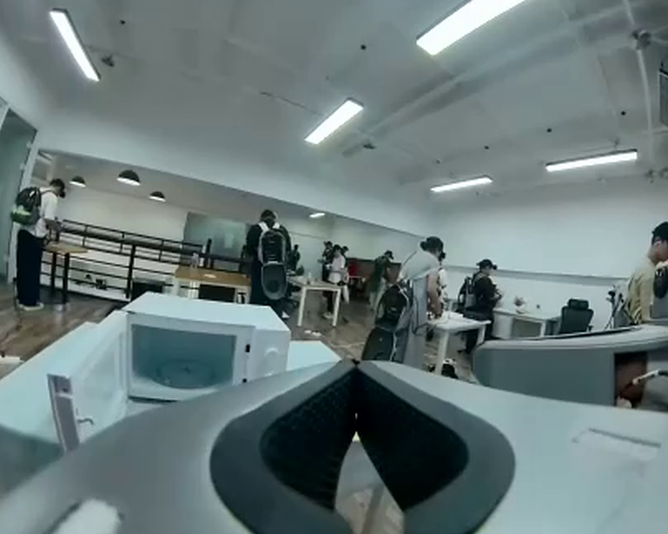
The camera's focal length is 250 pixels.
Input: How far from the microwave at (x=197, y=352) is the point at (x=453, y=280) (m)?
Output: 5.52 m
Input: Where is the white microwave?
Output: The microwave is on a white table.
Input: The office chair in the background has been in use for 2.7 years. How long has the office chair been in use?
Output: 2.7 years
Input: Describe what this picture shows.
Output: A wide-angle view from a gripper shows an open white microwave in a bright room where several people, some wearing backpacks, stand around tables.
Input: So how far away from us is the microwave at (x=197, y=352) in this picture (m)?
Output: 0.76 m
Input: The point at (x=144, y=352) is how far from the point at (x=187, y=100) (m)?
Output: 4.41 m
